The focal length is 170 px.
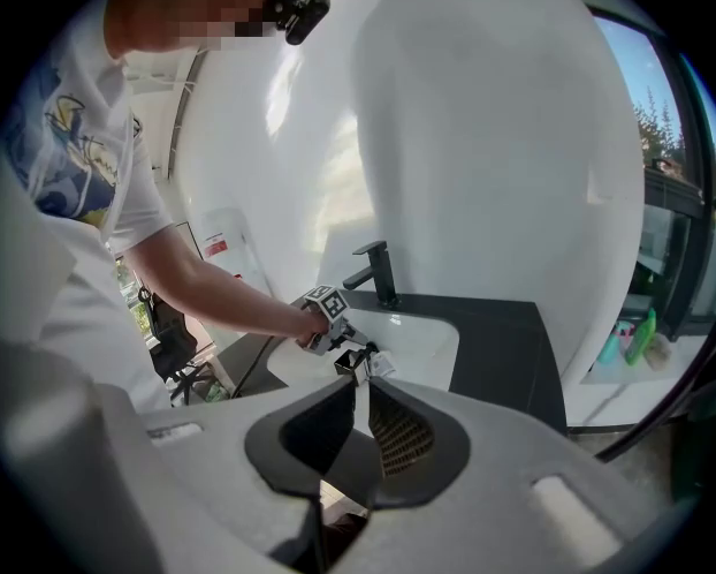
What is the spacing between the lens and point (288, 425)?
54mm

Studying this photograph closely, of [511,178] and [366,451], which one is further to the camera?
[511,178]

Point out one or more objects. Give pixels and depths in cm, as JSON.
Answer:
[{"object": "sink", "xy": [428, 339], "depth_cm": 41.2}]

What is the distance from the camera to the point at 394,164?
15.09 inches

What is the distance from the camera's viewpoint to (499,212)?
0.999 ft

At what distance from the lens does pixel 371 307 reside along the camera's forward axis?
0.529 m

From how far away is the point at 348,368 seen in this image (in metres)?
0.398

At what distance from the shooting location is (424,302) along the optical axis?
1.555 feet

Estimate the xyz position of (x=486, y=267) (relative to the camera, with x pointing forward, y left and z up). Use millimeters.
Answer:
(373, -320, 49)

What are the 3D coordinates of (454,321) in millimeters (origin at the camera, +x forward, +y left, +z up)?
(373, -226, -80)

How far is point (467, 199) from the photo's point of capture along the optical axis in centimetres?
33.2

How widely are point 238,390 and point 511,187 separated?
75.2cm

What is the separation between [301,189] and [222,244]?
63.4 centimetres

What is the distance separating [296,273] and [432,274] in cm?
63.4

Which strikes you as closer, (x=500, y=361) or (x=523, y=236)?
(x=500, y=361)

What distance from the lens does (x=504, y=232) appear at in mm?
314

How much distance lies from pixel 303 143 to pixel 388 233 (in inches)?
16.98
